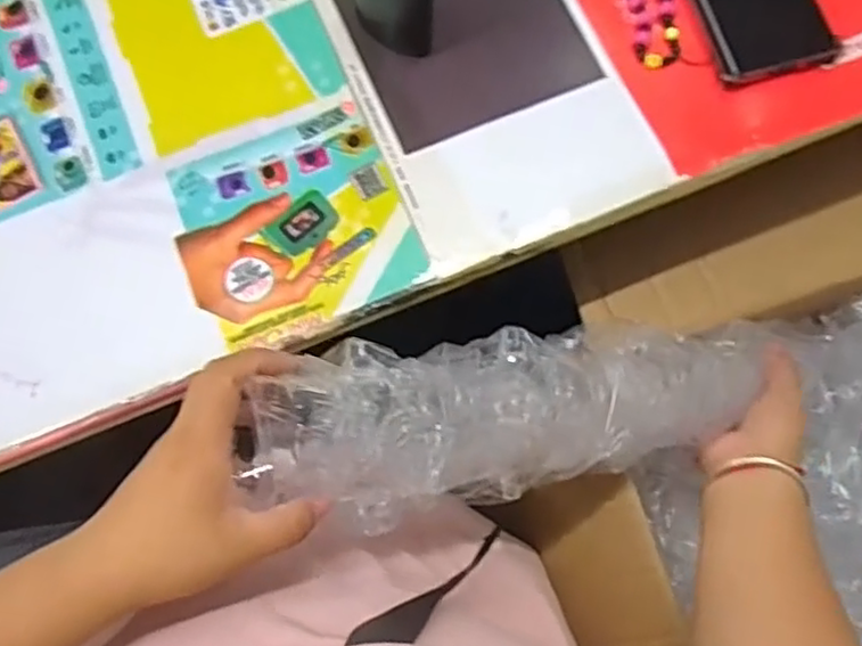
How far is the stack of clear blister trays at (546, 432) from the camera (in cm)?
48.0
